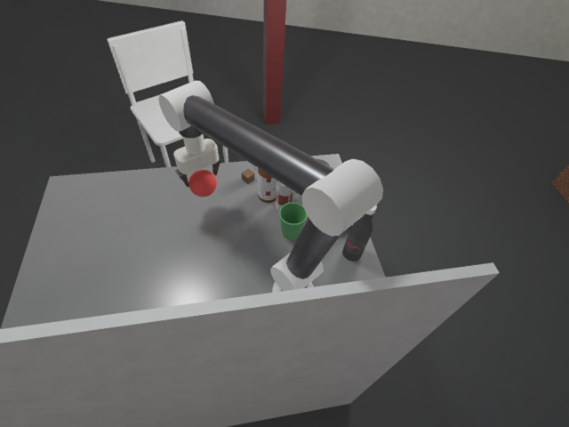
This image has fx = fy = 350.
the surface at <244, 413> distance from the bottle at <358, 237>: 33.0 inches
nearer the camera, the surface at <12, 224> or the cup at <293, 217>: the cup at <293, 217>
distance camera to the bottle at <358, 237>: 37.5 inches
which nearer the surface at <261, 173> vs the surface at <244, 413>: the surface at <261, 173>
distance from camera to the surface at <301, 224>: 40.2 inches
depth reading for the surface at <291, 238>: 42.6 inches
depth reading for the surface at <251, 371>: 32.6 inches
